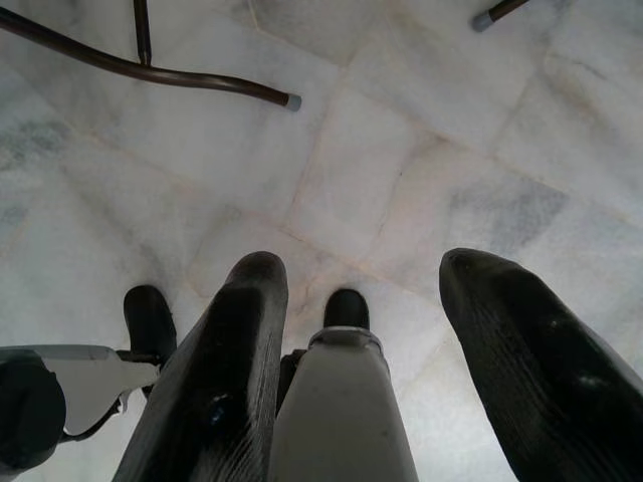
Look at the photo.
Is the gap between the camera and point column 570, row 91 smaller than 0.42 meters? True or false?
false
How far is point column 378, row 156 to point column 553, row 270 (meters)? Roughly is fine.
0.33
Say the depth of point column 553, row 270. Give it in meters. Roughly is fine.
0.64
Please estimate how far point column 566, row 311 lies from point column 108, row 394. Give it in meters. Roughly is fine.
0.49
If I drew a straight line from point column 277, row 57 to point column 570, row 91, how long would it be (meters)? Roughly is fine.
0.49
